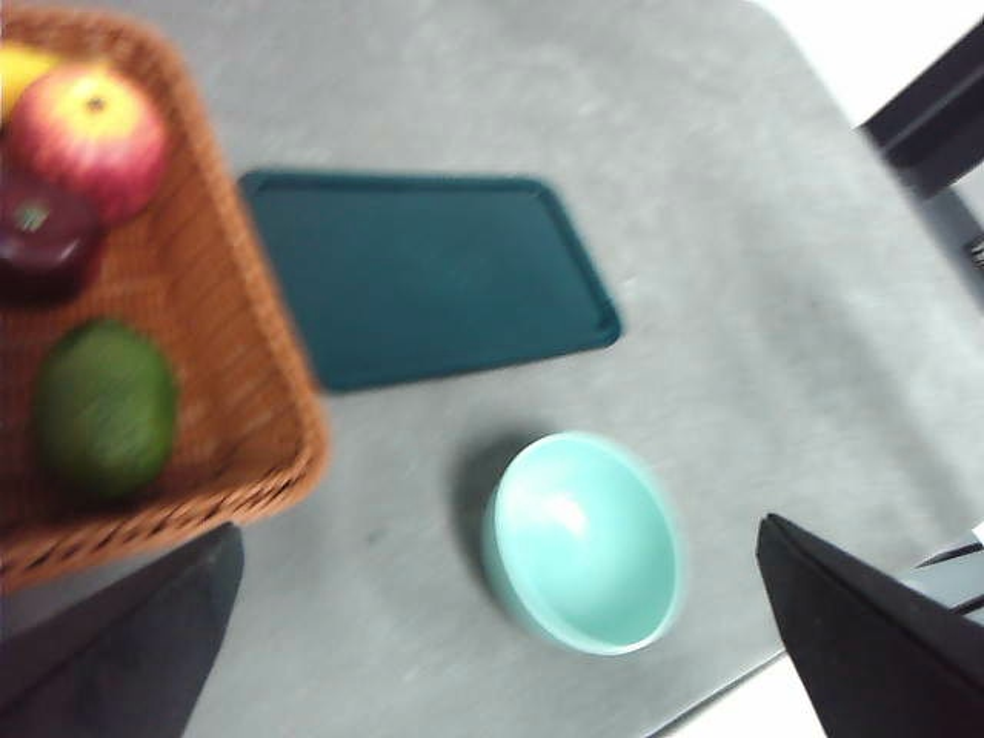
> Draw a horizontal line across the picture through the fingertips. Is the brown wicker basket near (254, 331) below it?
No.
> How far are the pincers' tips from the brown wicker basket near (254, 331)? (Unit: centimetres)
Close to 25.3 cm.
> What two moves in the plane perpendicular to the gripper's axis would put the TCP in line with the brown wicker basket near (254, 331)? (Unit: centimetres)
Move 12.2 cm to the left and 3.1 cm down.
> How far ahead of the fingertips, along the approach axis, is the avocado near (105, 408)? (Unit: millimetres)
159 mm ahead.
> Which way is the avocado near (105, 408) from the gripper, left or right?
Looks like left.
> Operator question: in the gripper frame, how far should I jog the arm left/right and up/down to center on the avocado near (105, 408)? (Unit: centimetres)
The in-plane displacement from the gripper axis to the avocado near (105, 408) amounts to 16.4 cm to the left and 4.5 cm down.
